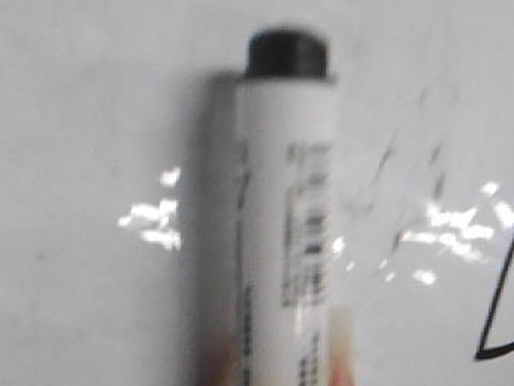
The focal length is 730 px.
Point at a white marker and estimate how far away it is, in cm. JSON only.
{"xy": [284, 96], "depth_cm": 11.4}
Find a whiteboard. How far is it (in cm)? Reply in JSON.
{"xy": [56, 335], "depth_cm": 12.8}
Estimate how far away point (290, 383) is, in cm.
12.5
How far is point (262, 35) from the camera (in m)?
0.115
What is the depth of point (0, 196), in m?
0.117
